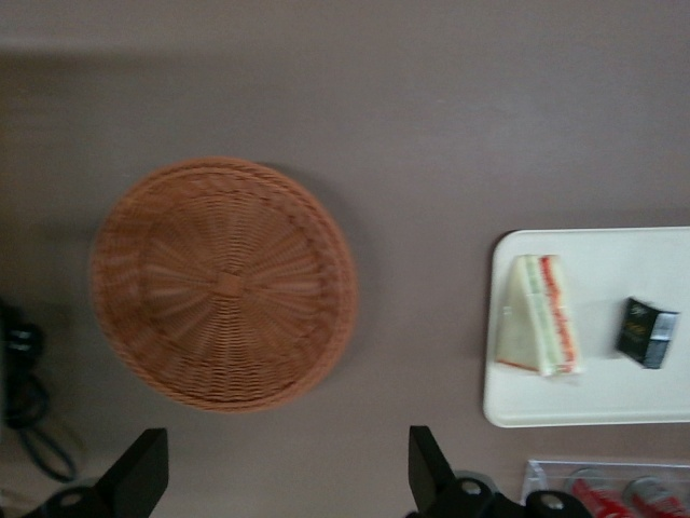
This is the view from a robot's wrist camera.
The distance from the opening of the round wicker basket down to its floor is 42 mm.
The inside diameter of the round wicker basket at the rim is 275 mm.
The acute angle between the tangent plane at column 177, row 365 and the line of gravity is 52 deg.
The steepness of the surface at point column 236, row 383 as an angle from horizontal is 40 deg.
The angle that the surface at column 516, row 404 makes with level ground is 1 deg.
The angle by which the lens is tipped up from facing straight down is 11 deg.
